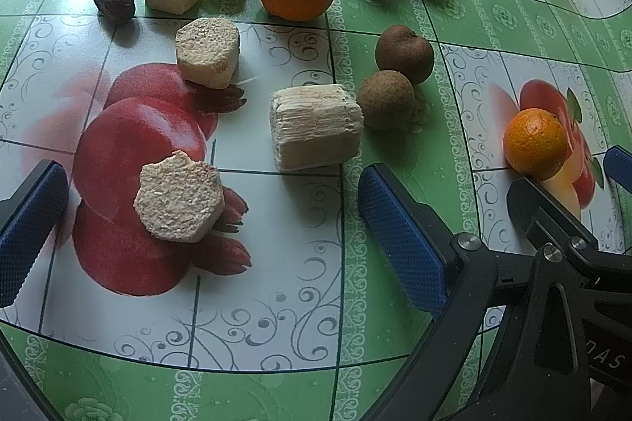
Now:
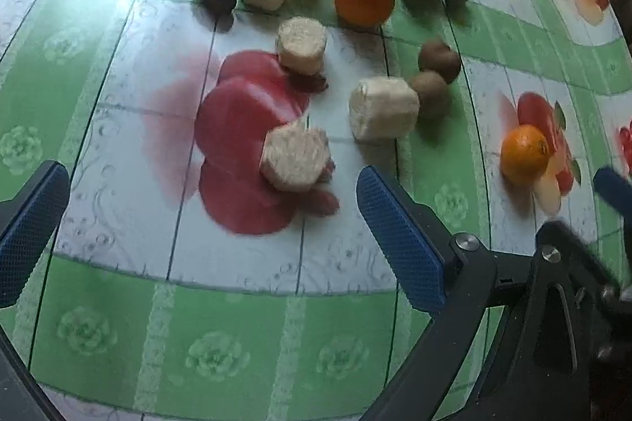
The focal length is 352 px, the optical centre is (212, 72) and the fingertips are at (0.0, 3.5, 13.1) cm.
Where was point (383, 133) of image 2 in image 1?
[309, 161]
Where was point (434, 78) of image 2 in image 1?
[394, 78]
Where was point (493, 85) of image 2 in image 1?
[487, 77]
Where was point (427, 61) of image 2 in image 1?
[386, 56]
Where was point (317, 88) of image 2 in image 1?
[231, 105]
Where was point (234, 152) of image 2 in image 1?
[116, 191]
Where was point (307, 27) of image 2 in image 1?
[212, 28]
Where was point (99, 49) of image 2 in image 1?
out of view
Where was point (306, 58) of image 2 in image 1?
[206, 69]
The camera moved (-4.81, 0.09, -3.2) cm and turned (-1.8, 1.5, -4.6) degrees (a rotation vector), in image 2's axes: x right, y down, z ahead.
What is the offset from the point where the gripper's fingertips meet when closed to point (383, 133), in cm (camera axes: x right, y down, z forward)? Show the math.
Match in image 1: (309, 161)
Lens distortion: too large to triangulate
Depth ≈ 14.0 cm
Right of the camera ≈ 7.5 cm
Down from the camera ≈ 2.7 cm
From the fingertips = (right, down, depth) - fingertips = (7.5, 2.7, 14.0) - (0.0, 3.5, 13.1) = (7.5, -0.8, 0.9) cm
Between the fingers? no
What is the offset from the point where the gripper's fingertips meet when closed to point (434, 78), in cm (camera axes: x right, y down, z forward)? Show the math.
Match in image 1: (394, 78)
Lens distortion: too large to triangulate
Depth ≈ 15.2 cm
Right of the camera ≈ 11.2 cm
Down from the camera ≈ 0.3 cm
From the fingertips = (right, down, depth) - fingertips = (11.2, 0.3, 15.2) - (0.0, 3.5, 13.1) = (11.2, -3.2, 2.1) cm
Between the fingers? no
